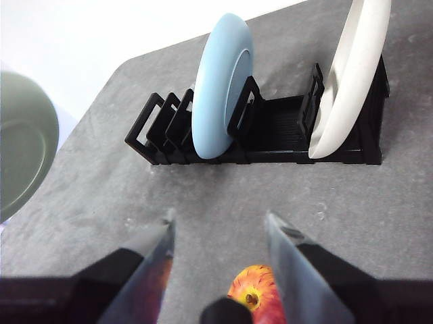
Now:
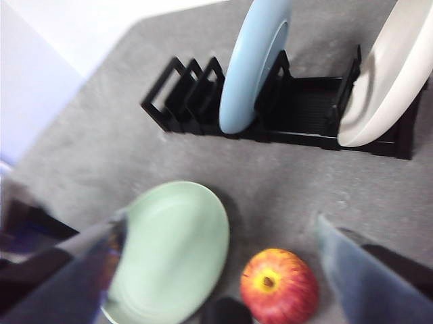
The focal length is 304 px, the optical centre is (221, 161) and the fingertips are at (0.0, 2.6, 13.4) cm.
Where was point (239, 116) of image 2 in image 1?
[213, 141]
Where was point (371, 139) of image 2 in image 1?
[332, 148]
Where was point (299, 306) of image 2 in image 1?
[281, 320]
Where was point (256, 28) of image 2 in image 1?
[213, 58]
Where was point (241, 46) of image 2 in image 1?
[203, 76]
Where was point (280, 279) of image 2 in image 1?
[261, 295]
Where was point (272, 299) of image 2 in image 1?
[256, 316]
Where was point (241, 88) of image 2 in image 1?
[209, 115]
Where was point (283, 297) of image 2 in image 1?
[265, 312]
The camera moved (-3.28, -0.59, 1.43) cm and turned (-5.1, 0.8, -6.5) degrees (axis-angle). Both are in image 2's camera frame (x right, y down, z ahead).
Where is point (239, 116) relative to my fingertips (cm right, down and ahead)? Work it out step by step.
Same point in image 1: (213, 141)
Lens distortion: small
With the camera's turn undone = (213, 141) rotated by (5.1, -0.8, 6.5) degrees = (213, 113)
Disparity in x = 213 - 239 = -26 px
Pixels from centre = 213 - 221 = -8 px
Depth = (focal length * move right - pixels from centre * move ahead) / disparity = (304 * (-3.28) - (-8) * 1.43) / (-26) = (-997.12 - (-11.44)) / (-26) = -985.68 / (-26) = 37.9 cm
Right of the camera = (x - centre x) * depth / focal length = (239 - 221) * 37.9 / 304 = 2.2 cm
Down from the camera = (y - centre y) * depth / focal length = (116 - 161) * 37.9 / 304 = -5.6 cm
From the fingertips = (right, down, depth) - fingertips = (2.2, -5.6, 37.9) - (0.0, 2.6, 13.4) = (2.2, -8.2, 24.5) cm
Is that point where the fingertips would close? no
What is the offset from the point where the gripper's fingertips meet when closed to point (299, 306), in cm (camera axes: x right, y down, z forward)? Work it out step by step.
Same point in image 1: (281, 320)
Lens distortion: small
With the camera's turn undone = (281, 320) rotated by (5.1, -0.8, 6.5) degrees = (258, 292)
Disparity in x = 258 - 299 = -41 px
Pixels from centre = 258 - 221 = 37 px
Depth = (focal length * move right - pixels from centre * move ahead) / disparity = (304 * (-3.28) - 37 * 1.43) / (-41) = (-997.12 - 52.91) / (-41) = -1050.03 / (-41) = 25.6 cm
Right of the camera = (x - centre x) * depth / focal length = (299 - 221) * 25.6 / 304 = 6.6 cm
Down from the camera = (y - centre y) * depth / focal length = (306 - 161) * 25.6 / 304 = 12.2 cm
From the fingertips = (right, down, depth) - fingertips = (6.6, 12.2, 25.6) - (0.0, 2.6, 13.4) = (6.6, 9.6, 12.2) cm
Is that point where the fingertips would close? no
